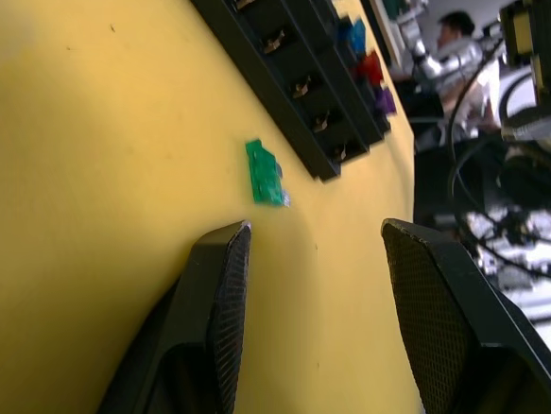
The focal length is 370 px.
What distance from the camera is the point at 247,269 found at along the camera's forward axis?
0.310ft

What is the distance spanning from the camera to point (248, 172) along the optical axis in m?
0.120

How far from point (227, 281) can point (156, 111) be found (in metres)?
0.048

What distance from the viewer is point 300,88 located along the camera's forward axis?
0.463 feet

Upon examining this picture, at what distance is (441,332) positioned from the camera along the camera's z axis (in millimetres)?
64

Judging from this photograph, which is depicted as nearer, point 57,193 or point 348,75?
point 57,193

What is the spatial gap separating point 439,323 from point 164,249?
57 mm

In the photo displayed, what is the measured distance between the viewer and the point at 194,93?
0.352ft

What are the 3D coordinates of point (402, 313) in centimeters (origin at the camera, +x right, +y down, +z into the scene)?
(3.0, 2.5, 8.6)

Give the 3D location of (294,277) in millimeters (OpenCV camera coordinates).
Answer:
(6, 23, 121)

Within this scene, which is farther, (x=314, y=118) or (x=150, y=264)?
(x=314, y=118)

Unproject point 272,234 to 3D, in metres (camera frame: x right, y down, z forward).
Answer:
(-0.001, 0.009, 0.119)

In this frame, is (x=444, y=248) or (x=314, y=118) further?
(x=314, y=118)

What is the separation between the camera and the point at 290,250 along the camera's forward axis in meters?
0.126

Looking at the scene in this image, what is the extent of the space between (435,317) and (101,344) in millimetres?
60

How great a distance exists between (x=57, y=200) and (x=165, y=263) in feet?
0.081

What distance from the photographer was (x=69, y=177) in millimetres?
69

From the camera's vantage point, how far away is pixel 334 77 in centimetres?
13.9

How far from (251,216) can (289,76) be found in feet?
0.196

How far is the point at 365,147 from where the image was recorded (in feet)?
0.508

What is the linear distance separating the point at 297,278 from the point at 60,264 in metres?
0.074
